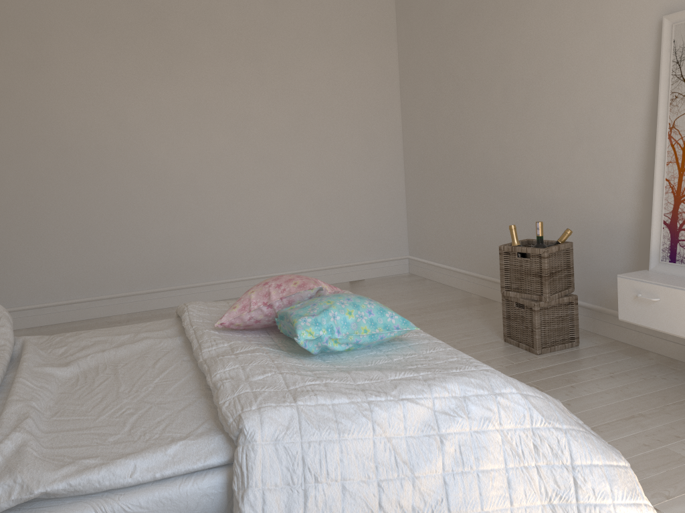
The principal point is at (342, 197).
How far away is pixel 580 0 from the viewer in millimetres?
3176

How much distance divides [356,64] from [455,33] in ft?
3.24

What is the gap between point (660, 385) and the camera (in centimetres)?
252

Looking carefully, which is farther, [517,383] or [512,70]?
[512,70]

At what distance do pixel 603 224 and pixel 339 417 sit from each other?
2388 millimetres

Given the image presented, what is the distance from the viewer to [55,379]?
1.62 meters

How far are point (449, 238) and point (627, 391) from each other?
7.27 ft

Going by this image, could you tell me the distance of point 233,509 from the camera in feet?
3.75

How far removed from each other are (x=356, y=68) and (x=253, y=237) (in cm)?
166

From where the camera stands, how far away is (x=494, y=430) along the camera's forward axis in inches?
53.4

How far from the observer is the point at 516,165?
12.4ft

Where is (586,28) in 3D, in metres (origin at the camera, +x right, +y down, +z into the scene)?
(1.31, -0.90, 3.15)

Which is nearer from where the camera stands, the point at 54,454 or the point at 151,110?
the point at 54,454

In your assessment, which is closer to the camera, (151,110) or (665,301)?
(665,301)

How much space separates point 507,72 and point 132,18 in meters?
2.69

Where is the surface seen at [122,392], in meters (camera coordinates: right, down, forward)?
(-0.57, 0.50, 1.52)

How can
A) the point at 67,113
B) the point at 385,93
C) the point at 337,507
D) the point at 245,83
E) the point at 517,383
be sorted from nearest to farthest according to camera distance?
the point at 337,507
the point at 517,383
the point at 67,113
the point at 245,83
the point at 385,93

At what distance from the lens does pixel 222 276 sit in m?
4.63

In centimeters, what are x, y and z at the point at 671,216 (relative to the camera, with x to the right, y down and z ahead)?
(147, 8, 263)

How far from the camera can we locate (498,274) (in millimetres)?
4050

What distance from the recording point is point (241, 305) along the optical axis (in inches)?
73.7

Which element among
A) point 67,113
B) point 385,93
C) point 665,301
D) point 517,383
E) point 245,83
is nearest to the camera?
point 517,383

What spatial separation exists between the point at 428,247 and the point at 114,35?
9.60 feet
